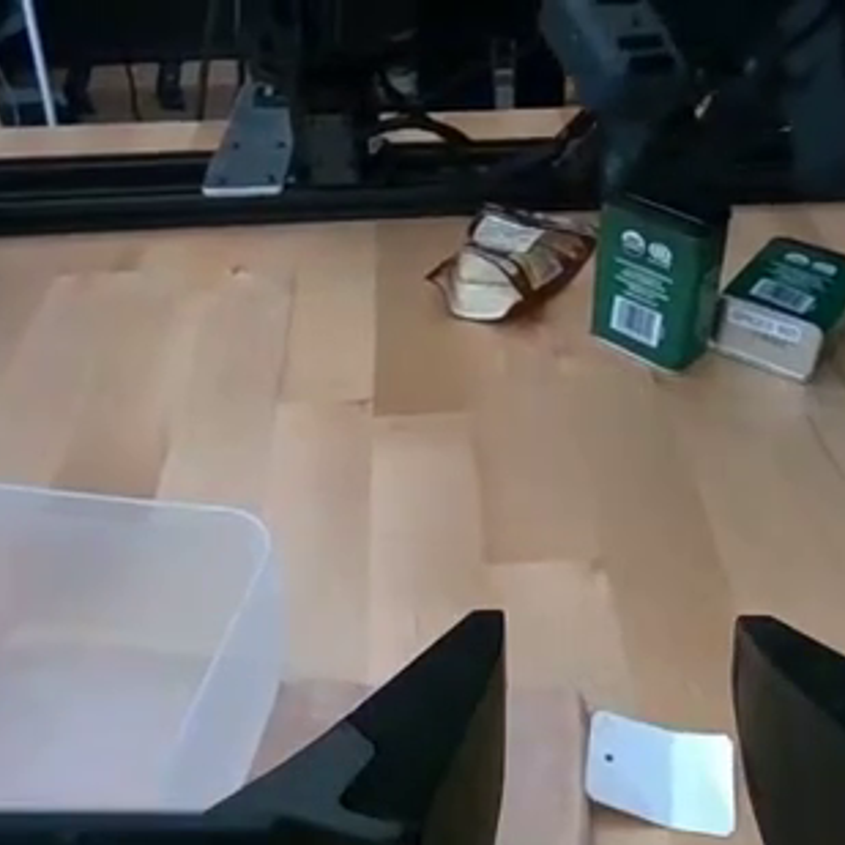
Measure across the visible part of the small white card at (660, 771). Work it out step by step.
Actual size ≈ 3.3 cm
Edge pixels: (651, 823), (669, 729)
Size in the image = √((669 - 651)² + (823 - 729)²) = 96 px
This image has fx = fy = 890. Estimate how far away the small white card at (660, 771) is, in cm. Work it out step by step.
Distance = focal length × actual size / size in the image = 890 × 3.3 / 96 = 30.6 cm
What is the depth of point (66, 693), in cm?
31.0
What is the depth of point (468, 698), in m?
0.080
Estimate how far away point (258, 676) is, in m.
0.294
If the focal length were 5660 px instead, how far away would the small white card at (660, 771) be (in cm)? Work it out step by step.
Distance = focal length × actual size / size in the image = 5660 × 3.3 / 96 = 194.6 cm
